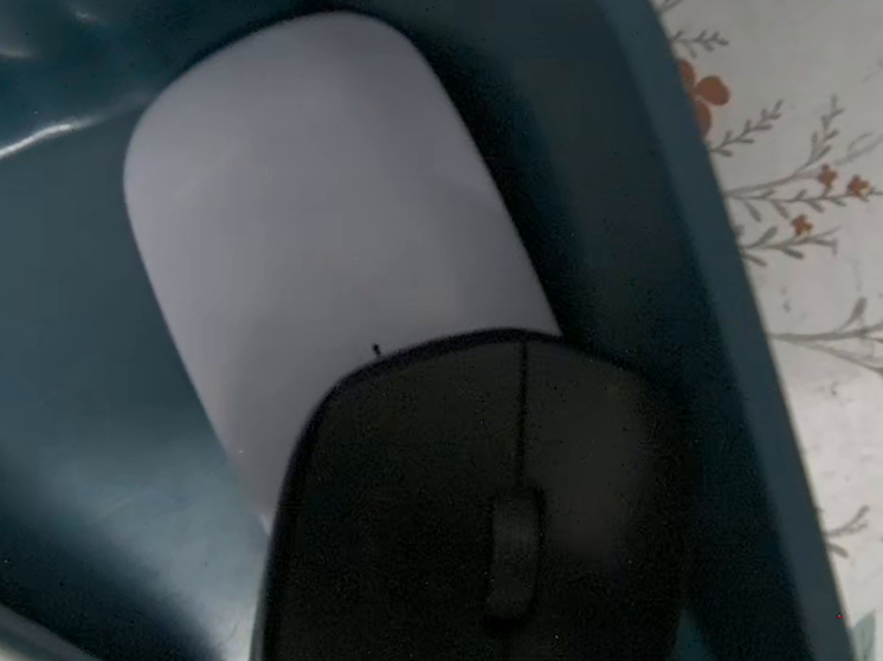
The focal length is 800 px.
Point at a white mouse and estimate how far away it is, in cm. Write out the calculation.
Location: (326, 234)
Opposite edges: (167, 323), (482, 162)
Span in the image = √((482 − 167)² + (323 − 162)²) = 354 px
Real span ≈ 5.6 cm
Distance from the camera = focal length × real span ÷ span in the image = 800 × 5.6 ÷ 354 = 12.7 cm
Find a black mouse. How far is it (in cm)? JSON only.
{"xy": [475, 574], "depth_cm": 9.5}
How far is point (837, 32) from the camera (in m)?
0.16
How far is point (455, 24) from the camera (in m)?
0.12
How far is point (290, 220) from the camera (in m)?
0.13
